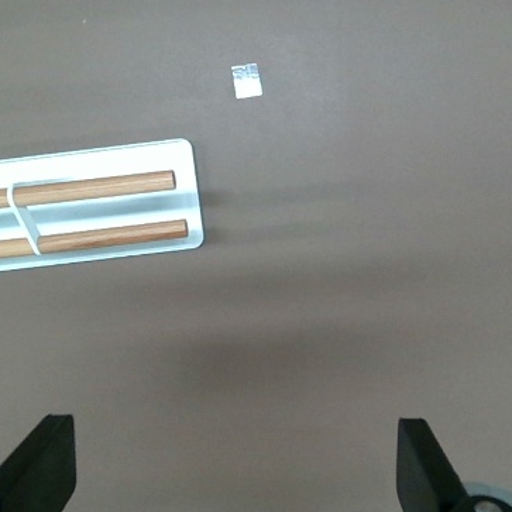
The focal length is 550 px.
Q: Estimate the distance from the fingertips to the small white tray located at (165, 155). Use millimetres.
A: 393mm.
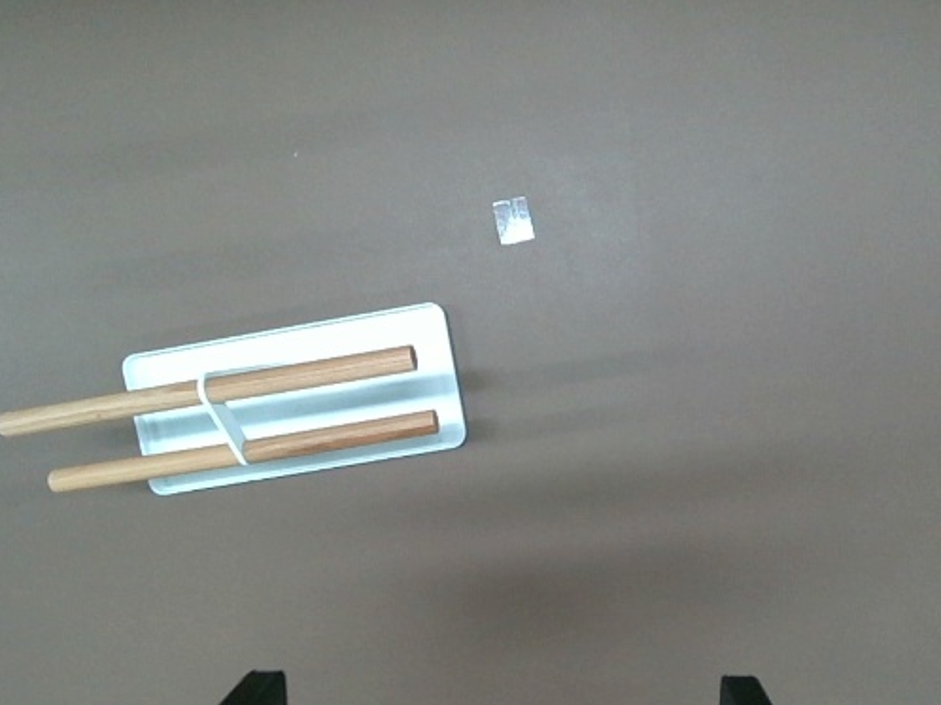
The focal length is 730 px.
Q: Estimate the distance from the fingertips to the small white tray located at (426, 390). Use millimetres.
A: 388mm.
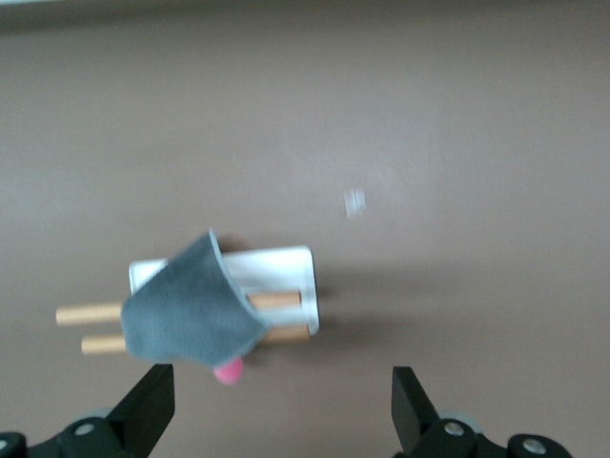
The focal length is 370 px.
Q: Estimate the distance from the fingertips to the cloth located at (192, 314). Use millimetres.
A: 199mm.
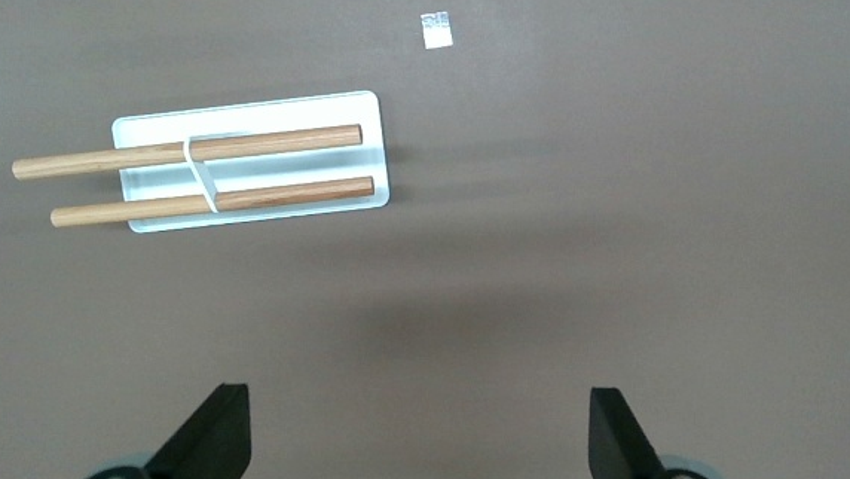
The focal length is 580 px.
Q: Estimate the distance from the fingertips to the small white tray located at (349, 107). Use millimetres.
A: 391mm.
